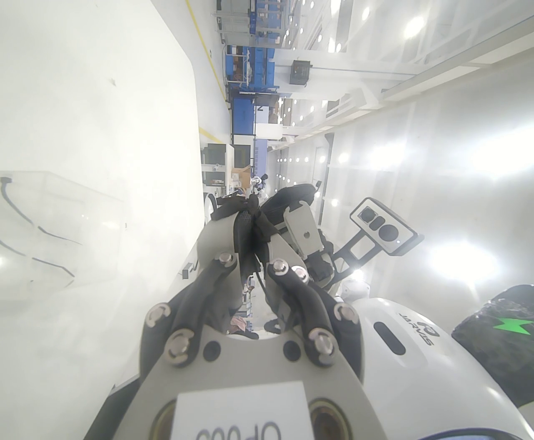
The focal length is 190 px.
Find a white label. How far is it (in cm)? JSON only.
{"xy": [273, 411], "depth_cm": 4.9}
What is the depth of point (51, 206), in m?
0.184
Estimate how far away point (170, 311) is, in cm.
7.8
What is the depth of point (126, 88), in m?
0.297
